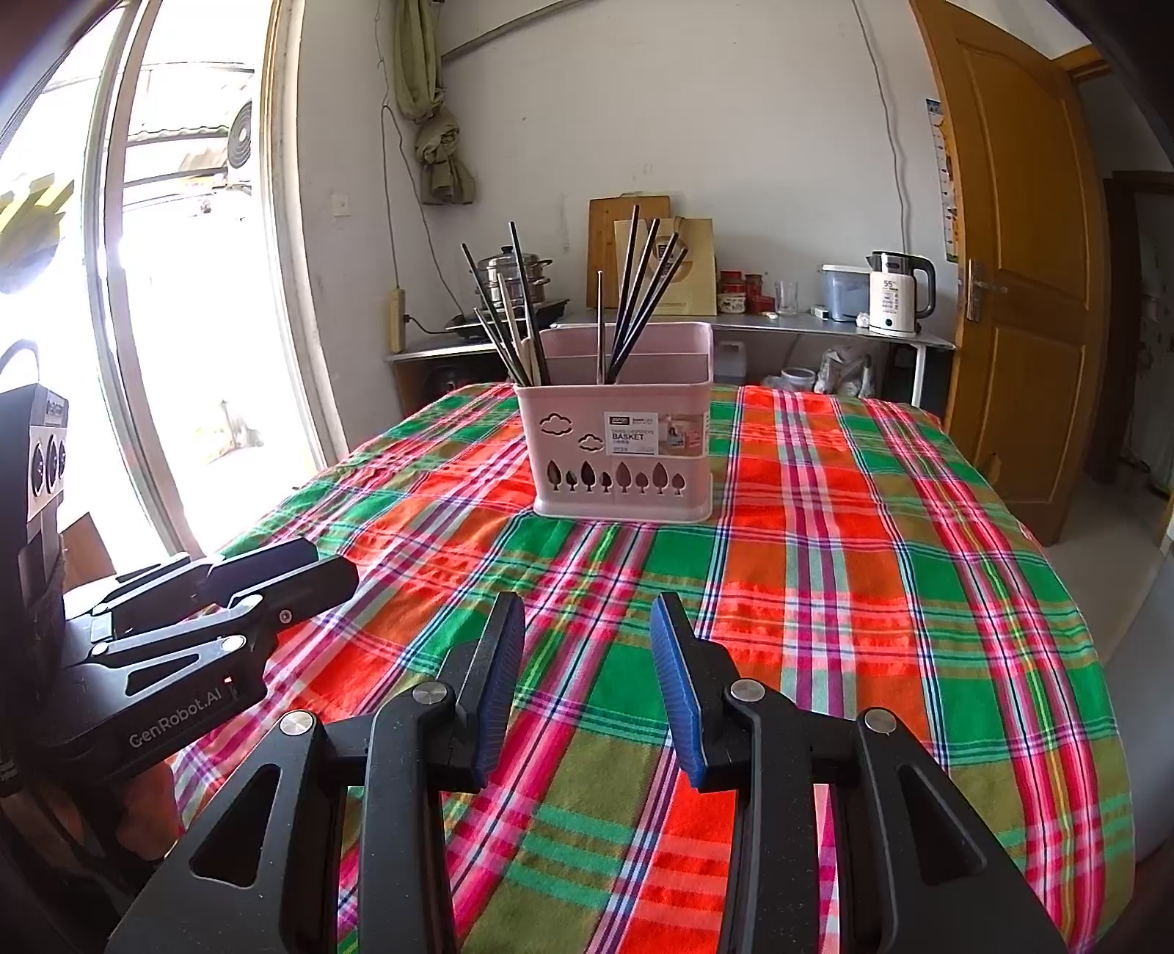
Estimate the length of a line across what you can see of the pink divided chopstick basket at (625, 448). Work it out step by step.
True size: about 13.8 cm
Edges: (523, 422), (709, 422)
Size in pixels = 709 - 523 = 186 px
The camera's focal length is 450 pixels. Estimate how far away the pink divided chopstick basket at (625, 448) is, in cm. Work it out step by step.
Depth = focal length * true size / size in pixels = 450 * 13.8 / 186 = 33.4 cm
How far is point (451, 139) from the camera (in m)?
1.365
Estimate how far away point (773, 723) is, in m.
0.066
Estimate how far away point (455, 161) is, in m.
1.445
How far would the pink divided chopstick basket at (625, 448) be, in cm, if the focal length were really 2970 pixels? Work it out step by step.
Depth = focal length * true size / size in pixels = 2970 * 13.8 / 186 = 220.4 cm
